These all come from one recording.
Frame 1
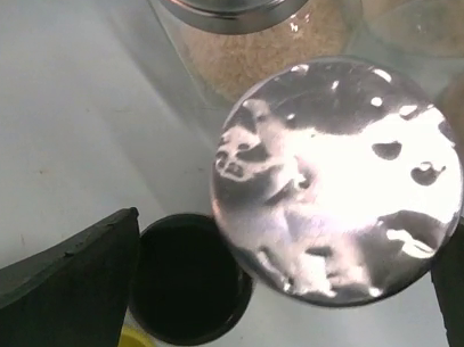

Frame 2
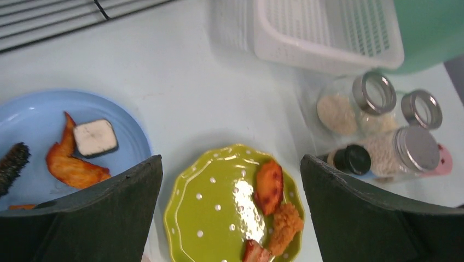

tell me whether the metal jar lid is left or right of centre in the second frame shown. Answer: right
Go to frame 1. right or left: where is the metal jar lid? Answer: right
